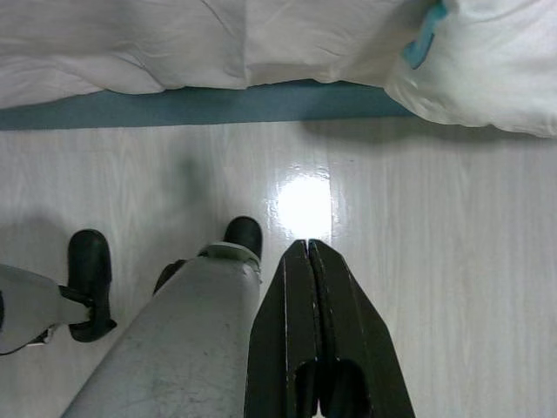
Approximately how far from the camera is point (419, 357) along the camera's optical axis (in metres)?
0.672

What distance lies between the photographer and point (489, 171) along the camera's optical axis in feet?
2.160

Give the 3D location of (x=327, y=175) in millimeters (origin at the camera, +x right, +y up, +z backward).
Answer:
(83, 55, -634)

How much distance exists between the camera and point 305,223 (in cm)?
63.8

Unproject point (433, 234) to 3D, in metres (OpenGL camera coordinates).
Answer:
(0.285, -0.054, -0.658)

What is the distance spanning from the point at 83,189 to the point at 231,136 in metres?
0.277

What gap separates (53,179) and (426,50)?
24.65 inches

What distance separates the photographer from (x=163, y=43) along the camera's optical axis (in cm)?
29.1

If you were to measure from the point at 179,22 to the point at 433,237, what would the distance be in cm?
57.2

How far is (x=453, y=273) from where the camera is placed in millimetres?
666

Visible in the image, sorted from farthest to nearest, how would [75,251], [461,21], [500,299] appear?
[500,299] > [75,251] > [461,21]

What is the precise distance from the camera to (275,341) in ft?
0.237

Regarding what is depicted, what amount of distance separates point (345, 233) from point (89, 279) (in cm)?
45.5

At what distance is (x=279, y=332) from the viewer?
0.243ft

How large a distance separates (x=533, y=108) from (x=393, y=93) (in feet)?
0.336

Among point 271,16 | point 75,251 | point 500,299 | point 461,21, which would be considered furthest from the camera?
point 500,299

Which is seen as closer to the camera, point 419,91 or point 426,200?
point 419,91

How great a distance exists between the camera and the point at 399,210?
65.0cm

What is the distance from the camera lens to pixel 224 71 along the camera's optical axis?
336mm

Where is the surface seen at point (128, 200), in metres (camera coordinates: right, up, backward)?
(-0.273, 0.009, -0.620)

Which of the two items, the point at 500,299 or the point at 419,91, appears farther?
the point at 500,299

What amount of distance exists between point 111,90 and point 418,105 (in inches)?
13.93
